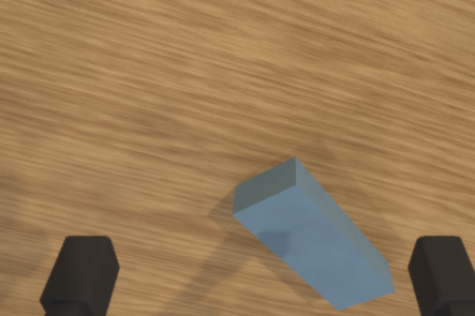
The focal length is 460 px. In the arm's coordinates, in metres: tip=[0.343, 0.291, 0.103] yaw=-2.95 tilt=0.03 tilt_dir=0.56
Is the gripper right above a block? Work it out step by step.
Block: pixel (312, 235)
Going straight down, the gripper lands at: (270, 103)
Offset right in the image ~ 0.018 m
Offset up in the image ~ -0.054 m
Image right, in the arm's axes = (cos(yaw), sin(yaw)) = (cos(-2.95), sin(-2.95)) = (-0.982, -0.190)
Image up, in the arm's axes = (-sin(yaw), cos(yaw)) = (0.190, -0.982)
Move = offset right * image right + offset up * image up = 0.018 * (-0.982, -0.190) + (-0.054) * (0.190, -0.982) = (-0.028, 0.050) m
New position = tip + move = (0.343, 0.291) + (-0.028, 0.050) = (0.315, 0.341) m
Distance to move = sqrt((-0.028)**2 + 0.050**2) = 0.057 m
Lined up (within 0.02 m)? 0.057 >= 0.02, so no
